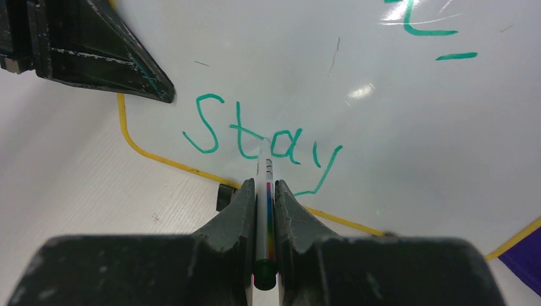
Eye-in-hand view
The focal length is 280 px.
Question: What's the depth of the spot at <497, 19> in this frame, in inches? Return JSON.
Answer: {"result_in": 5.8}

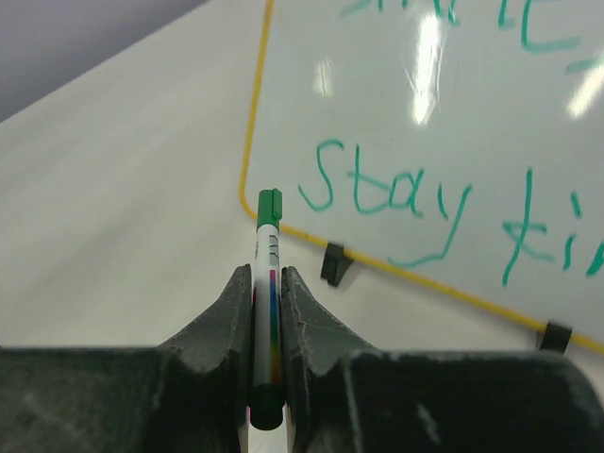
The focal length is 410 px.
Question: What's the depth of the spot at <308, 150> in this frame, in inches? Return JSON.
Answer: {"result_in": 13.0}

